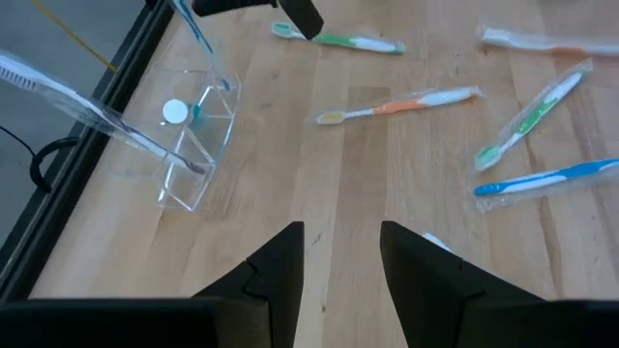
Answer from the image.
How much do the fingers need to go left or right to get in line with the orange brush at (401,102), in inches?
right 3.6 in
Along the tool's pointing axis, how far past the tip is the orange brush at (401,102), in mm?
266 mm
